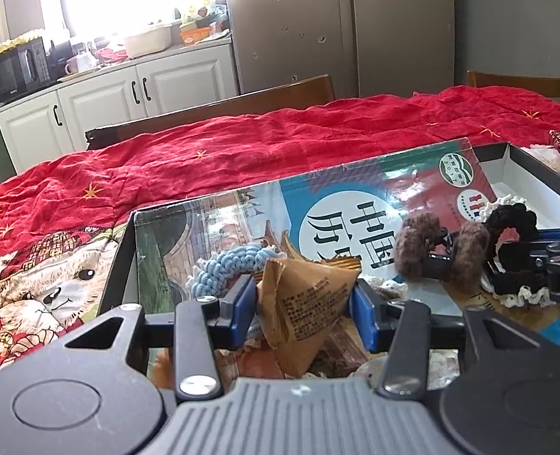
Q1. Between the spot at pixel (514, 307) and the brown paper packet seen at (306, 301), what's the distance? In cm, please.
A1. 12.3

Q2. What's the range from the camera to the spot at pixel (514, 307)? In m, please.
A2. 0.158

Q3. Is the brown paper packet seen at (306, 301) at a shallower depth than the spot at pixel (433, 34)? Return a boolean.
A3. True

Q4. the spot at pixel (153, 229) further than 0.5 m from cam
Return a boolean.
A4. False

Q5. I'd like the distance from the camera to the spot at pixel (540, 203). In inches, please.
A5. 8.9

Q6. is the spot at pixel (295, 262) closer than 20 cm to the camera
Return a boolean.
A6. True

